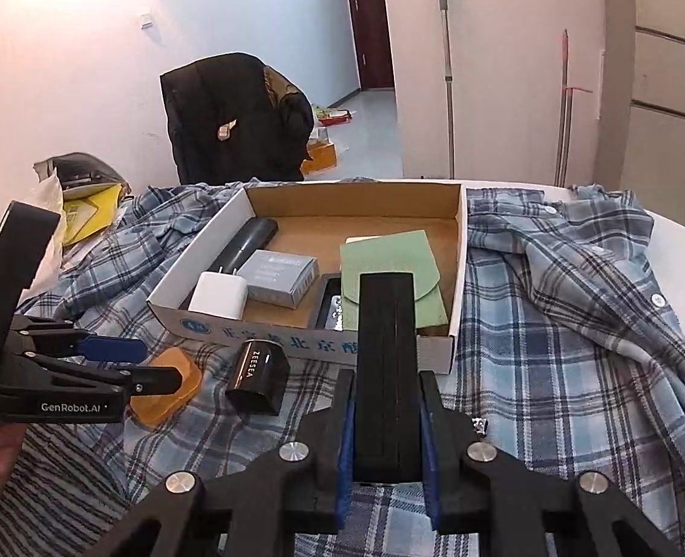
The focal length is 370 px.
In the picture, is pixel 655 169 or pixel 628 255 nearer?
pixel 628 255

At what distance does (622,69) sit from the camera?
84.0cm

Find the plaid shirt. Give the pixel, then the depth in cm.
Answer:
(564, 335), 22.8 cm

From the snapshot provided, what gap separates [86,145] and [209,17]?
1.21 metres

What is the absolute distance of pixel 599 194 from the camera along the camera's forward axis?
34.1cm

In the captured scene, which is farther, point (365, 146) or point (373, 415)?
point (365, 146)

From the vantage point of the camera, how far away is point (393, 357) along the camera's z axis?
0.11 m

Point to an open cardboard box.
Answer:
[170, 304]

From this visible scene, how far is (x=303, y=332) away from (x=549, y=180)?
5.513ft

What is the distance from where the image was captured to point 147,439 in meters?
0.22

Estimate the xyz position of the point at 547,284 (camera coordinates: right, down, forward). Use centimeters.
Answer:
(14.9, 0.4, 24.2)

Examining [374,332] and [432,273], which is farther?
[432,273]

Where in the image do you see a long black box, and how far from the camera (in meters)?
(385, 365), 0.109 meters

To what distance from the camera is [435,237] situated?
0.34 meters

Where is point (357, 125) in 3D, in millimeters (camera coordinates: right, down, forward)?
(114, -1333, 3058)

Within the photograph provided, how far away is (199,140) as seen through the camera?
4.741 feet

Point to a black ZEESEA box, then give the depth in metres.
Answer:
(259, 374), 0.221 metres

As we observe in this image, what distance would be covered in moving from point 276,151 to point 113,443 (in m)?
1.44

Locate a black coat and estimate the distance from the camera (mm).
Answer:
[231, 117], 1401 mm

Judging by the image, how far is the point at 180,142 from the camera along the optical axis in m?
1.45

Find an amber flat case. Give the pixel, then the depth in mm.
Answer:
(187,377), 243 mm

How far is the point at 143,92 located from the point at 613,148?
2246 millimetres

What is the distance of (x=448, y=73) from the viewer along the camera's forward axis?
140.4 centimetres
